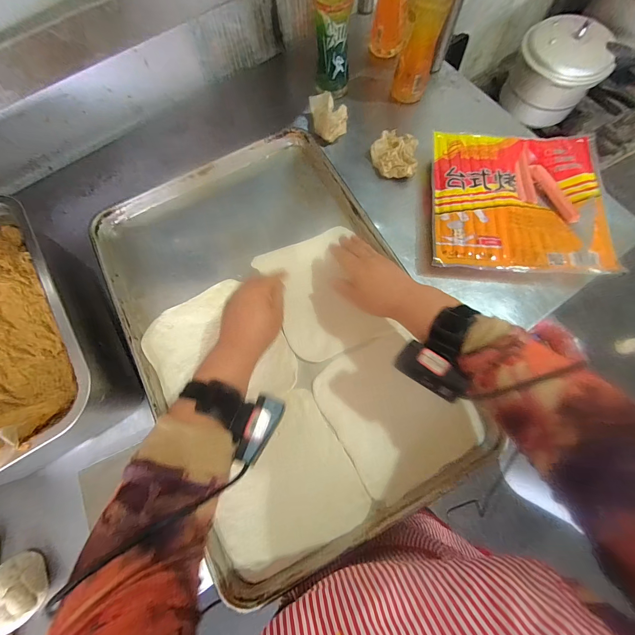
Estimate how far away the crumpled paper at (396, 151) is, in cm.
58.3
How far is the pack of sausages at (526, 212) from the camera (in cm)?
52.9
